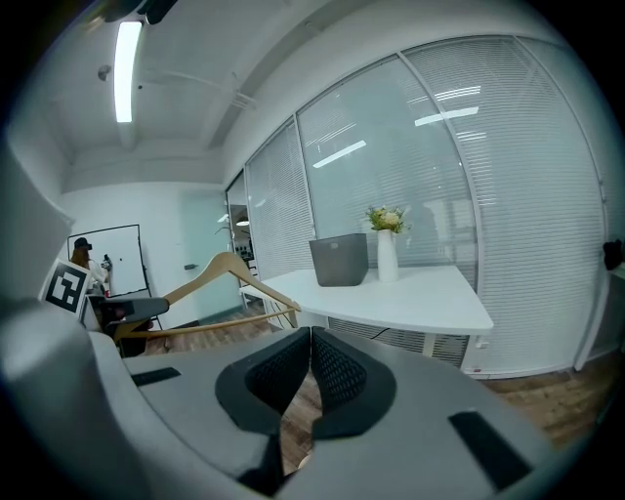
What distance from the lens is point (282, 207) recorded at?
148.6cm

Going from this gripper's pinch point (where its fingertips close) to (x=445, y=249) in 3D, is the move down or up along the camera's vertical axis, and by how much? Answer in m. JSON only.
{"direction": "up", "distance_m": 0.063}

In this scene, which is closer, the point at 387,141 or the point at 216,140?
the point at 387,141

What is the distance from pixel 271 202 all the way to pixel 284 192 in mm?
237

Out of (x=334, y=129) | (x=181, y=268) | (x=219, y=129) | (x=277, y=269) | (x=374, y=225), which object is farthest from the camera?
(x=219, y=129)

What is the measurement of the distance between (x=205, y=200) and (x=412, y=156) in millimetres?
3011

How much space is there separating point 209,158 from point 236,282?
102.42 inches

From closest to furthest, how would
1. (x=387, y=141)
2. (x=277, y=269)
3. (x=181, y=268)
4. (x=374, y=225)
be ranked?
(x=374, y=225)
(x=387, y=141)
(x=277, y=269)
(x=181, y=268)

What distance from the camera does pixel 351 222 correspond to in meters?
1.028

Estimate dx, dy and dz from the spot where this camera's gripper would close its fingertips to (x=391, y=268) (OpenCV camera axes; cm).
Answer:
(35.8, 2.2, 50.5)

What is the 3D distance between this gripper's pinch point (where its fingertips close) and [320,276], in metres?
0.628

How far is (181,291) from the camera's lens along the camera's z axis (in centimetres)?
20.7

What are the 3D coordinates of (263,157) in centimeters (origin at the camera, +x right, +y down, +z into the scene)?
(-62.5, -119.0, 164.4)

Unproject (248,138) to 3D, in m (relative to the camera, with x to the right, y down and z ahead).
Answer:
(-0.961, -1.705, 1.804)

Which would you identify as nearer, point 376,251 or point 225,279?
point 376,251

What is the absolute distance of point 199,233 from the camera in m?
2.165

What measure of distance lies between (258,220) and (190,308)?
1.878 m

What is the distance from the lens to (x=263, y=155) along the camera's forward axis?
1.639 meters

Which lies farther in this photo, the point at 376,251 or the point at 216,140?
the point at 216,140

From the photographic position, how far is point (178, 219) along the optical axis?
191.5cm

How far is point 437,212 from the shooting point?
67.2cm

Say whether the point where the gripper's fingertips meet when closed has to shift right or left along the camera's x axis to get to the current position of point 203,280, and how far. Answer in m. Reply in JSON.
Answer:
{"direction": "left", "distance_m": 0.206}

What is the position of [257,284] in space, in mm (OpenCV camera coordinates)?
(-132, 81, 339)

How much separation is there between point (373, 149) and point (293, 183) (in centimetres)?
78.3

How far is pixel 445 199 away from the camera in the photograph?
0.629 meters

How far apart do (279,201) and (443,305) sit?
1.549 m

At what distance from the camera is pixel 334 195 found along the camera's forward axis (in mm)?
1084
